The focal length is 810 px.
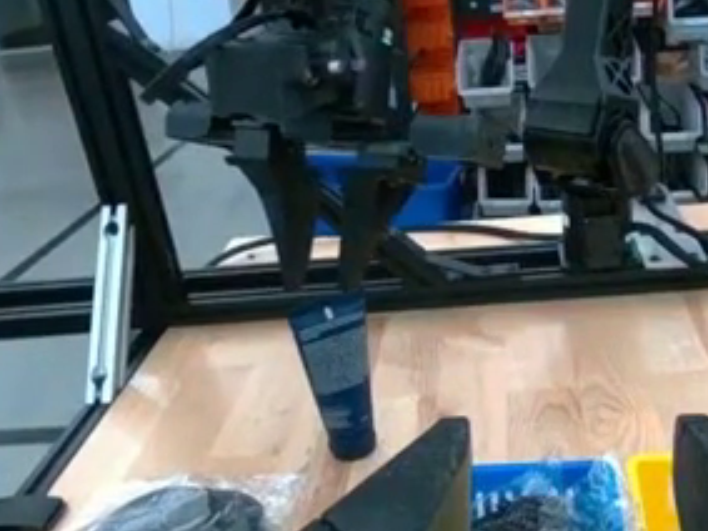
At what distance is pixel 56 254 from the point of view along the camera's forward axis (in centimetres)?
322.8

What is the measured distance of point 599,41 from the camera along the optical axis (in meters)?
0.564

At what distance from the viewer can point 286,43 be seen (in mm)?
375

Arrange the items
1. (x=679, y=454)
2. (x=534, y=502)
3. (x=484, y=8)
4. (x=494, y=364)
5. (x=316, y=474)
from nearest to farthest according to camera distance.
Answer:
(x=679, y=454) → (x=534, y=502) → (x=316, y=474) → (x=494, y=364) → (x=484, y=8)

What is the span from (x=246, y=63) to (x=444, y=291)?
310mm

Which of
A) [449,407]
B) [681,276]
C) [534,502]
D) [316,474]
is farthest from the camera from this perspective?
[681,276]

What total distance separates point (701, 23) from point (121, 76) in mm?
1806

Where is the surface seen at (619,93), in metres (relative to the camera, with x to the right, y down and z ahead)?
(0.193, -0.125, 0.570)

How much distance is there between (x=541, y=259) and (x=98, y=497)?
1.247 ft

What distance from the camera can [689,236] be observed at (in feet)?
2.054

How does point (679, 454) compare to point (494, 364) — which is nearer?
point (679, 454)

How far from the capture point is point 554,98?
0.579m

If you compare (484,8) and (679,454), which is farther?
(484,8)

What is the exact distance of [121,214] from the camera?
25.52 inches

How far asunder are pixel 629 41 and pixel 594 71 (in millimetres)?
47

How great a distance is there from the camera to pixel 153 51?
618 mm

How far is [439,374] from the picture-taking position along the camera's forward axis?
56.1 centimetres

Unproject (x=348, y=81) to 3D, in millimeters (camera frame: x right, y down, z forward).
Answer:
(0, -86, 391)

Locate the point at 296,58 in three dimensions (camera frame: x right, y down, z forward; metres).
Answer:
(-0.023, -0.091, 0.371)

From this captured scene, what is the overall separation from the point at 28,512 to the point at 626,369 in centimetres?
37.5

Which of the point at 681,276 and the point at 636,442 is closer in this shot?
the point at 636,442

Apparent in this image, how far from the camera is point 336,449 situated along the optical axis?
0.488 m

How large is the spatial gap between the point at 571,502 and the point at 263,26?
0.261 meters
